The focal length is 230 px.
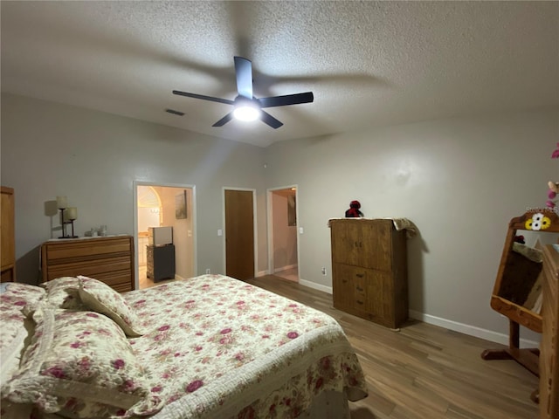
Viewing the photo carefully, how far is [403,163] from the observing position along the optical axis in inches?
126

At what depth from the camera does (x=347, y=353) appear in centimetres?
154

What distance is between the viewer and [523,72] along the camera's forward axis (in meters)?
1.88

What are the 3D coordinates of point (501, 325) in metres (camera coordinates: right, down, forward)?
(2.46, 1.28, 2.52)

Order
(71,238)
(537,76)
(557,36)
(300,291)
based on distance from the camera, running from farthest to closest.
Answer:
1. (300,291)
2. (71,238)
3. (537,76)
4. (557,36)

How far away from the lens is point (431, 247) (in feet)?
9.76

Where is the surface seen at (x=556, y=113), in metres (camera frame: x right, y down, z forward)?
(2.74, -0.95, 2.25)

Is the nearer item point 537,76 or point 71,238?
point 537,76

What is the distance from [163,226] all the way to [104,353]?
474cm

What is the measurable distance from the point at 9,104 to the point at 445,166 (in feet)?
17.5

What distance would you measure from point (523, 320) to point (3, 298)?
3.73 meters

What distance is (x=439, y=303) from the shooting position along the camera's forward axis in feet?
9.58

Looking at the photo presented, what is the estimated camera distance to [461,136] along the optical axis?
2.74 metres

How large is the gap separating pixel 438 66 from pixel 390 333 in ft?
9.25

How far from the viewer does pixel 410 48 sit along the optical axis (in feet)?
5.74

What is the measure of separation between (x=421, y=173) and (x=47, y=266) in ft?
15.5

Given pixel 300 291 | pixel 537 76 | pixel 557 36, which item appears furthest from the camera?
pixel 300 291

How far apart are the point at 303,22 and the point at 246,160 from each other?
11.5 ft

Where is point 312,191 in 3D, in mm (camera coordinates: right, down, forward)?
(626, -342, 4348)

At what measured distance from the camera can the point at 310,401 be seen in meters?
1.28

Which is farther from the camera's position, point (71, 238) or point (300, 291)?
point (300, 291)

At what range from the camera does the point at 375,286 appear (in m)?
2.98

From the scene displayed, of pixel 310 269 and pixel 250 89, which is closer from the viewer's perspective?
pixel 250 89
